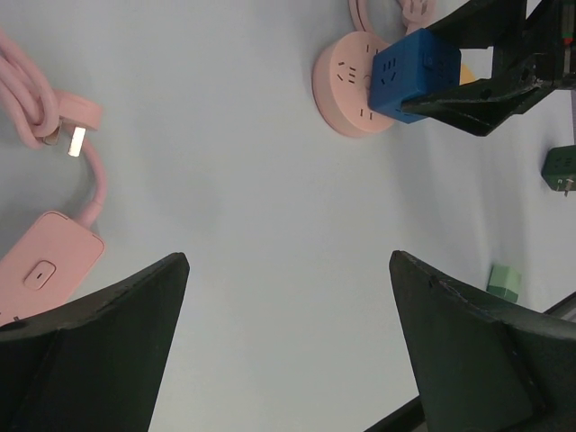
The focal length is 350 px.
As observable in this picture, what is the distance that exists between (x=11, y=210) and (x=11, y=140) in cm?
4.5

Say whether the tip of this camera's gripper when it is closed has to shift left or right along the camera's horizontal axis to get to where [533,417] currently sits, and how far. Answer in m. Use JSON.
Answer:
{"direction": "right", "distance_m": 0.048}

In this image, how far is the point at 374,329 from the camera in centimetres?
39.9

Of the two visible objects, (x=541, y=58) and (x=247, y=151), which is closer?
(x=541, y=58)

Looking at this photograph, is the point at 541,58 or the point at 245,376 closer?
the point at 541,58

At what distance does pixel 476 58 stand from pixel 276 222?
37.8 centimetres

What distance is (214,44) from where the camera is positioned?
0.297 meters

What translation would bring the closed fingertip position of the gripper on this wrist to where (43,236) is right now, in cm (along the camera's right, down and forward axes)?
(-15.3, -0.7, 6.9)

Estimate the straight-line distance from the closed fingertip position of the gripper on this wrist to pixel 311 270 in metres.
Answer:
0.207

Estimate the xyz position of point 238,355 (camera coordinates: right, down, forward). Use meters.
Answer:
(-0.047, 0.122, 0.314)

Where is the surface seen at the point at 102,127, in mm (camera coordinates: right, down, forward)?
(-138, -67, 255)

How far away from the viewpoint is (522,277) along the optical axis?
0.565m

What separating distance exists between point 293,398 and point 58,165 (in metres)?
0.289

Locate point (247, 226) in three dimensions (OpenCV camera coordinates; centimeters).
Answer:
(-3.9, 0.7, 31.6)

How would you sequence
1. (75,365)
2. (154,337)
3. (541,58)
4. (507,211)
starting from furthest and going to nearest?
(507,211) → (541,58) → (154,337) → (75,365)

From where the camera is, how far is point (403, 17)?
40.9cm

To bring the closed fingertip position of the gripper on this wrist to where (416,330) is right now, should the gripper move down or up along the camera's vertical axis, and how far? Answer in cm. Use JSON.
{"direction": "down", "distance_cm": 2.1}

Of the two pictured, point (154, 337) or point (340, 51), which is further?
point (340, 51)

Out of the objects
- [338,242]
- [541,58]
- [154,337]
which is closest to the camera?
[154,337]

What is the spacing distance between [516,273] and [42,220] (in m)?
0.570

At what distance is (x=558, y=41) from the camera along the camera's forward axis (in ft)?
0.787

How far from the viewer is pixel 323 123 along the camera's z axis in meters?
0.356

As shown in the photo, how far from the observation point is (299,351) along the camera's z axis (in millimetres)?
346

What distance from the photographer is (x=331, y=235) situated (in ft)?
1.194

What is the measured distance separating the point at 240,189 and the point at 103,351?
0.769ft

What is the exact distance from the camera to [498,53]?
318 millimetres

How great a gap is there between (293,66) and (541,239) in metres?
0.528
